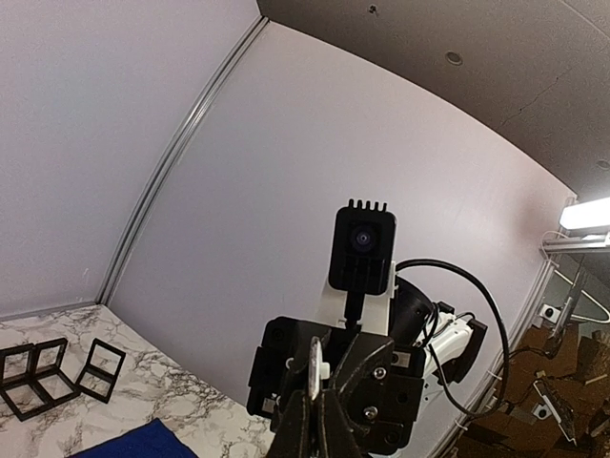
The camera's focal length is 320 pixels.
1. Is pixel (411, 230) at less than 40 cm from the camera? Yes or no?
No
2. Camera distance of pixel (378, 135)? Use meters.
It's about 0.770 m away.
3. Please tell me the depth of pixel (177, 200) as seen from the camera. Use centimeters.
Close to 79.8 cm.
